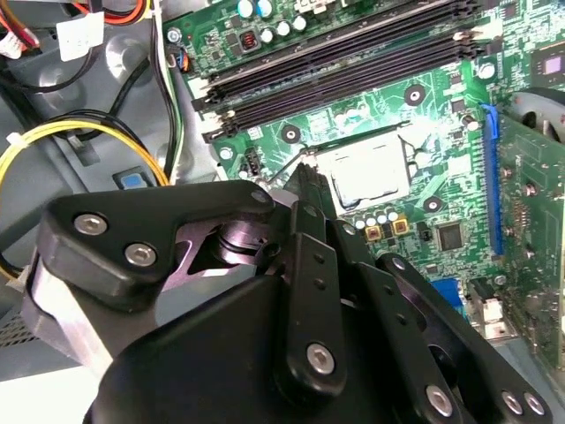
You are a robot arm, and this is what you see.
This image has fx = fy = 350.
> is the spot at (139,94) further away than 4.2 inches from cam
Yes.
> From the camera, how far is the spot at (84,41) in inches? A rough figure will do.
Roughly 5 inches.
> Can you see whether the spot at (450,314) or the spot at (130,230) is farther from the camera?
The more distant is the spot at (450,314).
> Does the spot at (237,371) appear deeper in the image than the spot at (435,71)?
No.
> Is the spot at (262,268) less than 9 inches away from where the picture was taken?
Yes.
